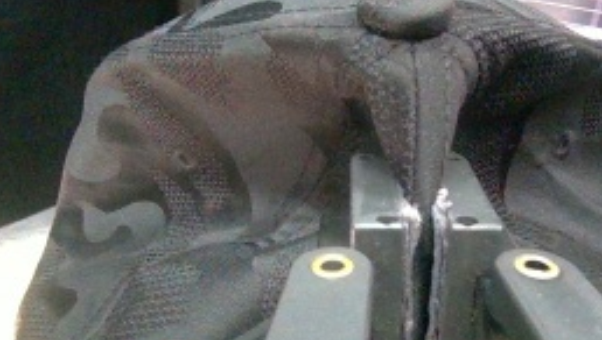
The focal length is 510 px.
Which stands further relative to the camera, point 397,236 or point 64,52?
point 64,52

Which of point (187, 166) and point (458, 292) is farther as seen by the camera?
point (187, 166)

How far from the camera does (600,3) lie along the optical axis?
4.662 feet

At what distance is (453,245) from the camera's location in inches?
3.09

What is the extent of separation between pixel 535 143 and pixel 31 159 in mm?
1608

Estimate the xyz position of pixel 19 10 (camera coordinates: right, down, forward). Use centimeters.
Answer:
(-69.8, -40.1, 133.7)

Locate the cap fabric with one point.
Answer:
(379, 147)

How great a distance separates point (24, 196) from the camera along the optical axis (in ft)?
5.04

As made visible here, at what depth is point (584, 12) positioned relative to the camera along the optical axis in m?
1.45

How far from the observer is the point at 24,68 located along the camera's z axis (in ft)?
4.60

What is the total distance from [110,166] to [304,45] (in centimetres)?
5.7

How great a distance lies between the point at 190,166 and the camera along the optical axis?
0.401ft

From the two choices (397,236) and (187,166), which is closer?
(397,236)

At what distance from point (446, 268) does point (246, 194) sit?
2.18 inches

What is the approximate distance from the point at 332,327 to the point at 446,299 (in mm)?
27

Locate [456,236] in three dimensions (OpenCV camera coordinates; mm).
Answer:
(25, 10, 78)

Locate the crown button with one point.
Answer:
(402, 15)

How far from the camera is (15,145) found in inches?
57.25

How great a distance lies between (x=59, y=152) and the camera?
1.57m
